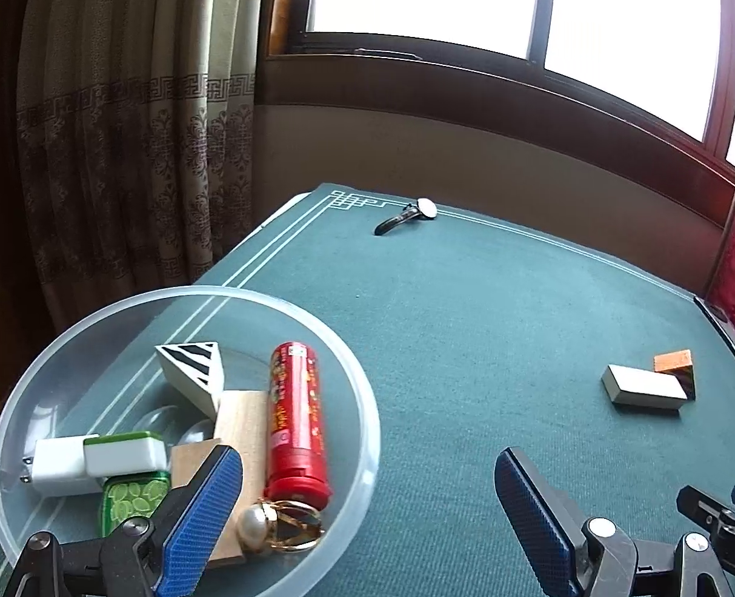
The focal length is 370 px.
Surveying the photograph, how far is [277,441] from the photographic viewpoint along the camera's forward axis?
6.10 inches

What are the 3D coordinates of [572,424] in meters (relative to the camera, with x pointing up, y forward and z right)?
(-0.083, 0.220, 0.144)

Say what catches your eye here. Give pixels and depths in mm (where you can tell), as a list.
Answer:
- white rectangular box [641,389]: 234 mm
- green tin [129,496]: 126 mm
- orange striped wedge [673,361]: 271 mm
- dark phone [730,329]
- striped white wedge [192,373]: 185 mm
- green-topped white tile [126,451]: 134 mm

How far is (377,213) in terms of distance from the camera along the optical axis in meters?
0.494

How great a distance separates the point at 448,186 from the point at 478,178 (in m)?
0.063

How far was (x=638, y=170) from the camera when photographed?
571mm

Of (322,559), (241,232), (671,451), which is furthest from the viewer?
(241,232)

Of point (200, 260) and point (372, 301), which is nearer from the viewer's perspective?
point (372, 301)

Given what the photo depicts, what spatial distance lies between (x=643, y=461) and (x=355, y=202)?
0.468 m

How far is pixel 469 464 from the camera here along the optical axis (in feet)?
0.626

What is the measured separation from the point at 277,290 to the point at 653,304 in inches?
18.67

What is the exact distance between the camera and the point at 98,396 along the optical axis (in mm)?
194

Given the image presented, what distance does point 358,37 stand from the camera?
66.2cm

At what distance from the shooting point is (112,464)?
0.130 m

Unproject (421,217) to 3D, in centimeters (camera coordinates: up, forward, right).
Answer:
(11.0, 49.2, 7.2)

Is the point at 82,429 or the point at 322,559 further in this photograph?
the point at 82,429

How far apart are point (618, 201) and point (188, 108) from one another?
84.7 centimetres

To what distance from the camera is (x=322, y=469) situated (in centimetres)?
15.0
